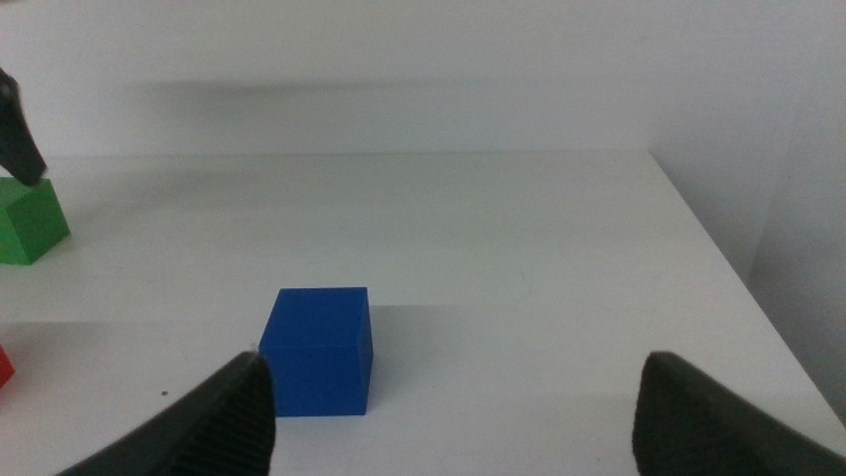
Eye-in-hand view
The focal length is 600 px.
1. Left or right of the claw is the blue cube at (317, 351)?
left
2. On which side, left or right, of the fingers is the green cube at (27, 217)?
left
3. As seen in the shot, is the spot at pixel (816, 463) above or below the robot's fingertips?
below
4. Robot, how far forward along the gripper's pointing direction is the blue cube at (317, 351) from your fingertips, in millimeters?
151 mm
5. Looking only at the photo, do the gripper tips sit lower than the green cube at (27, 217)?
yes
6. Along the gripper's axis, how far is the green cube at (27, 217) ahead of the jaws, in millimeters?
324 mm
